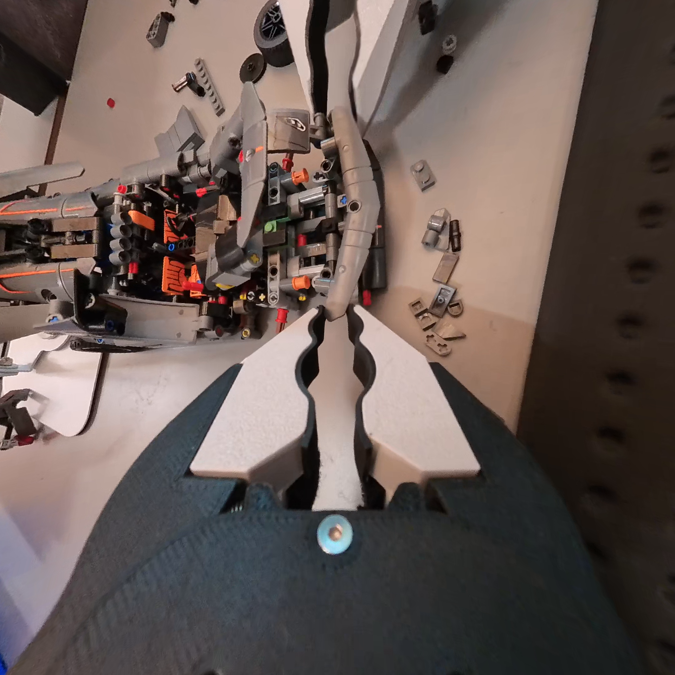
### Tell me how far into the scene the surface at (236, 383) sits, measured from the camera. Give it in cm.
8.6

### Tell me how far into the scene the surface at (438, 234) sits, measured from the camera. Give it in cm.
15.6

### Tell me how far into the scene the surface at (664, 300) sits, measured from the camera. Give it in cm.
10.5

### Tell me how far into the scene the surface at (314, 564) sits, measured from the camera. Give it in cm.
4.6

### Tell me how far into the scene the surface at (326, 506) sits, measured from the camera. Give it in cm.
16.7

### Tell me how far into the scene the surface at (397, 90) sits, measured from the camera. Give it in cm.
17.5

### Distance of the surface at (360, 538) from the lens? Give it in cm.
4.9

